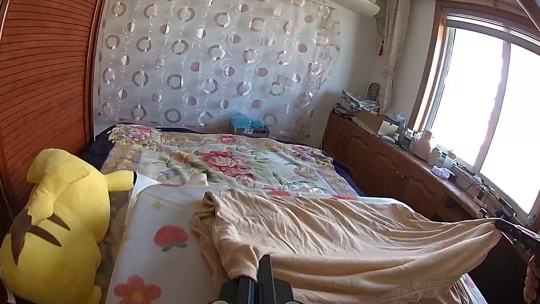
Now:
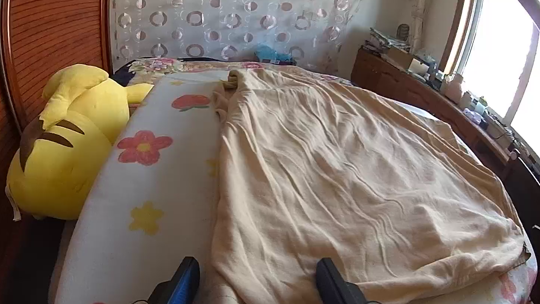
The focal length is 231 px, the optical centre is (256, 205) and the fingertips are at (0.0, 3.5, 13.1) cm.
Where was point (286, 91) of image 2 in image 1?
[257, 222]
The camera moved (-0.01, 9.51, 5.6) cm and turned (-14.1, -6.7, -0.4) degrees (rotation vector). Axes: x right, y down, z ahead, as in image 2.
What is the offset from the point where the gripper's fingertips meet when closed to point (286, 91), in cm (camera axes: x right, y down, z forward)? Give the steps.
In image 1: (257, 222)
Lens distortion: too large to triangulate
Depth ≈ 26.2 cm
Right of the camera ≈ 3.8 cm
Down from the camera ≈ -14.2 cm
From the fingertips = (right, down, depth) − fingertips = (3.8, -14.2, 26.2) − (0.0, 3.5, 13.1) = (3.8, -17.7, 13.1) cm
Is that point where the fingertips would close? no
